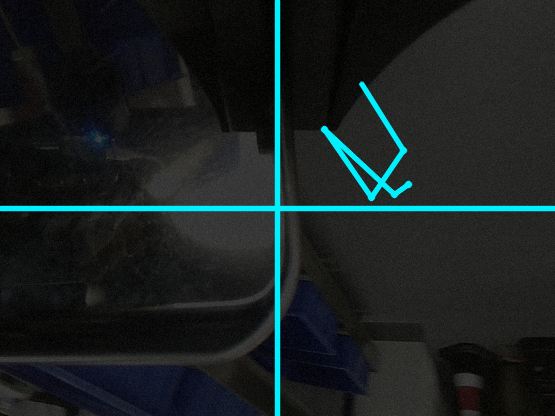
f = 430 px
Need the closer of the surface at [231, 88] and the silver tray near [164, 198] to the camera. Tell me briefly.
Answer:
The surface at [231, 88] is in front.
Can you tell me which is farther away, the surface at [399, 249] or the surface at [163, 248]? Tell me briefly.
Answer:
I'd go with the surface at [399, 249].
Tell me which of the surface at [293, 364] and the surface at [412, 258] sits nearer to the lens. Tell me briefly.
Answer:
the surface at [412, 258]
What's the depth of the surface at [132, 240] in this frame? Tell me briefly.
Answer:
It's 8.6 inches away.
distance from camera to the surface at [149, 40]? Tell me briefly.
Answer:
It's roughly 8.6 inches from the lens.
